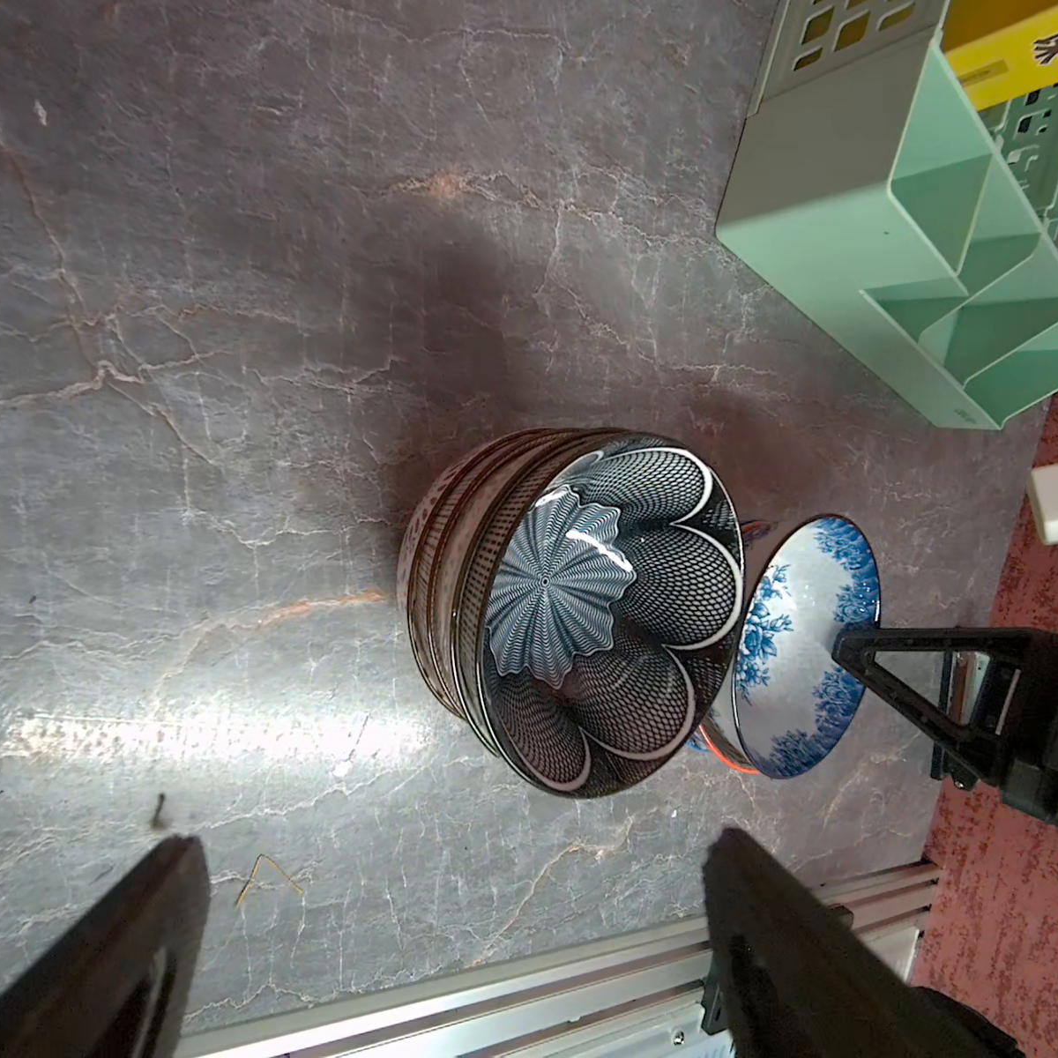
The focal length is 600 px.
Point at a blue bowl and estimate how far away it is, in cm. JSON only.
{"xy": [795, 642], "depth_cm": 32.4}
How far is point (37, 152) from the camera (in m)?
0.18
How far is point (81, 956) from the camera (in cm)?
6.9
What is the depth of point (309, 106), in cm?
21.9
